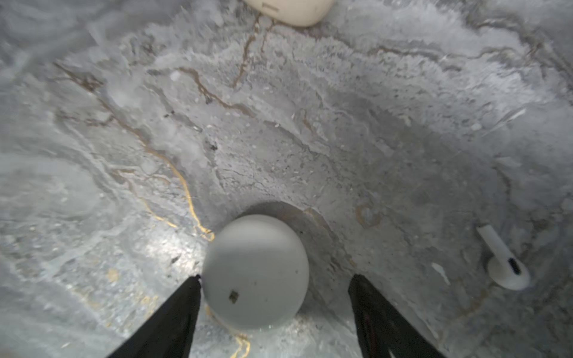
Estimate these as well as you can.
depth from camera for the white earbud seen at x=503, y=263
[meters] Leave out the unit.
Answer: 0.100
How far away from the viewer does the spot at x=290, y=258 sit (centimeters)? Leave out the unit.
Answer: 8.8
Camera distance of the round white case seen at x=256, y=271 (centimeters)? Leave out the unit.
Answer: 8.6
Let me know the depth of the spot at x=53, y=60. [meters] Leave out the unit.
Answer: 0.103
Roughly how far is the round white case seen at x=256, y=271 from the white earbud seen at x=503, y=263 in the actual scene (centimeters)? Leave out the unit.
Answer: 12.4
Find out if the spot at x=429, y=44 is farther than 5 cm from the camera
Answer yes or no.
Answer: Yes
